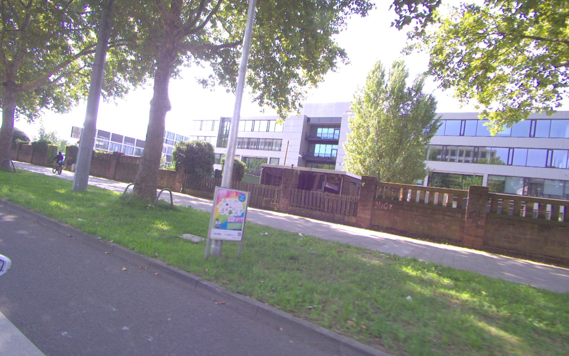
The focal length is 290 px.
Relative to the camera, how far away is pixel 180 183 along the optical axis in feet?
71.9

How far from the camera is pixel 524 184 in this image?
38747 millimetres

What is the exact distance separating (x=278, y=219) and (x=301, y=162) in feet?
146

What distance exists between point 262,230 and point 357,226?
273 inches

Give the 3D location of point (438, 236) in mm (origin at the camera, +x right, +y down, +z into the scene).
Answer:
(6793, 2149, 13033)

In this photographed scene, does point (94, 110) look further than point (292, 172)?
No

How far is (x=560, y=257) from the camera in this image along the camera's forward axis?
1092 cm

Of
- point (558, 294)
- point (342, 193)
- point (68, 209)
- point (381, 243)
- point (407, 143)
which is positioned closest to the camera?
point (558, 294)

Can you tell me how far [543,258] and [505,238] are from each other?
1297 mm

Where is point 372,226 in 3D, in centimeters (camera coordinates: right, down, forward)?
(430, 194, 1443)

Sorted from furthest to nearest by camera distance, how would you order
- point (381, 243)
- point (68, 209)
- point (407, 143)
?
1. point (407, 143)
2. point (381, 243)
3. point (68, 209)

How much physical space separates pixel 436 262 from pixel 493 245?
20.2 ft

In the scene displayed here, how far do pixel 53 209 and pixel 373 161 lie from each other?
25.9 meters

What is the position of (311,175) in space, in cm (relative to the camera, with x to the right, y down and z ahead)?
(159, -62, 1783)

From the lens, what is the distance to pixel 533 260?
11204 millimetres

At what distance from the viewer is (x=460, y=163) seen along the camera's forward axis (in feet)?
139

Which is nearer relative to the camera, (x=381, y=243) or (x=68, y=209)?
(x=68, y=209)

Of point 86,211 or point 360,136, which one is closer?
point 86,211

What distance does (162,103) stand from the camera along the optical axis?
1033 centimetres

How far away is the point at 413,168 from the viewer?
26931mm

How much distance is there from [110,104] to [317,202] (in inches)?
847

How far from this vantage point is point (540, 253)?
11227 mm

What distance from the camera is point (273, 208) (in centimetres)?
1751
